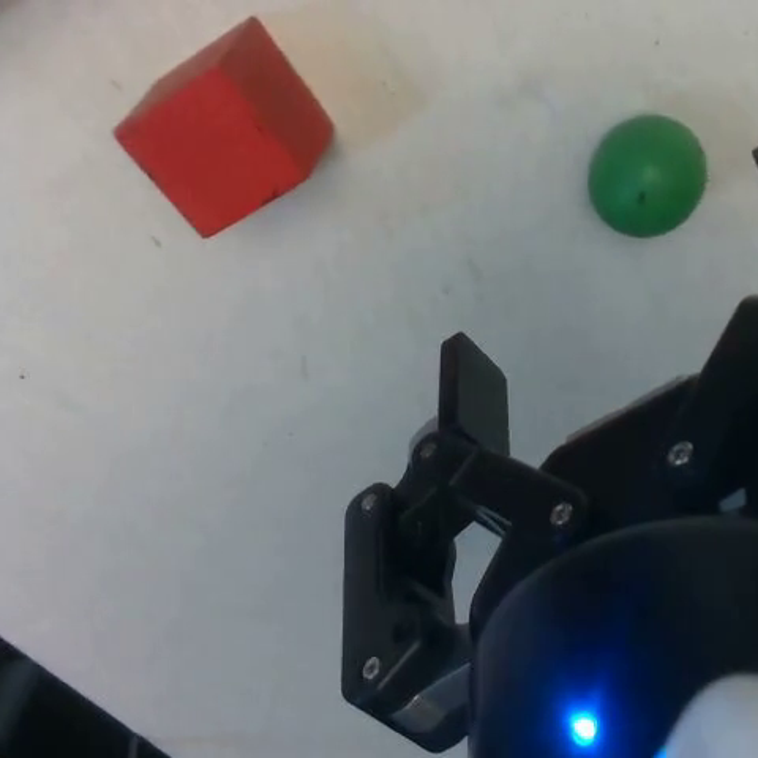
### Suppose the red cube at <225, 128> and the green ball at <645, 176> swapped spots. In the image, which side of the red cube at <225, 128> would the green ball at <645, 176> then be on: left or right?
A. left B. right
A.

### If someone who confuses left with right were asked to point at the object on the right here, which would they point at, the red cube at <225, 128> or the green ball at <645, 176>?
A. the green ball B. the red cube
B.

